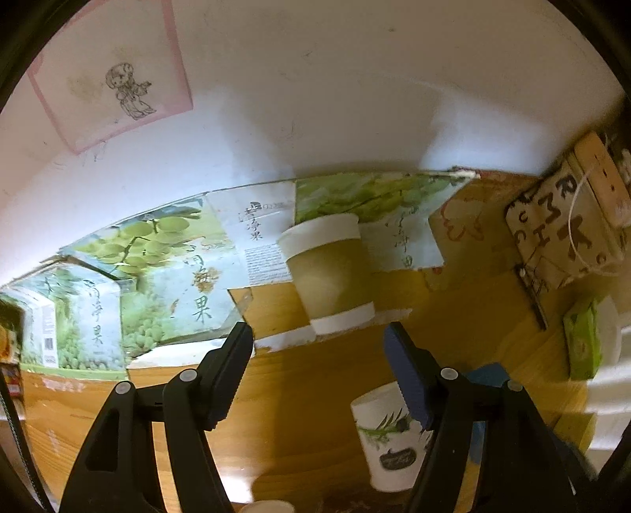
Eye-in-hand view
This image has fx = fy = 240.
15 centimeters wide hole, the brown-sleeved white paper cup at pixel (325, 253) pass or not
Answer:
Yes.
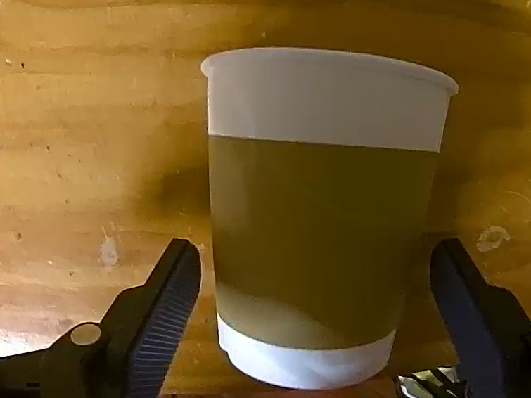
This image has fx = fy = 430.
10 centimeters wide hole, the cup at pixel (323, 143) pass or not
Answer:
Yes.
